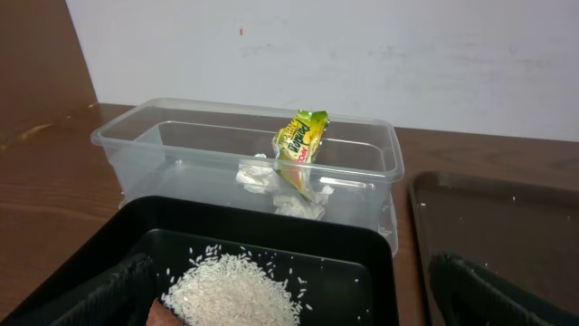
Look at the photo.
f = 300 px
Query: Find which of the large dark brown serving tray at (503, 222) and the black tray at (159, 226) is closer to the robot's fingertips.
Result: The black tray
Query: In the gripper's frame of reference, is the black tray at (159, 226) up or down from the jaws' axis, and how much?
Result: 13.9 cm down
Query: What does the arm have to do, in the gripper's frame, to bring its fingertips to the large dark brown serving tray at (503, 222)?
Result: 26.3 cm right, 15.2 cm down and 22.2 cm forward
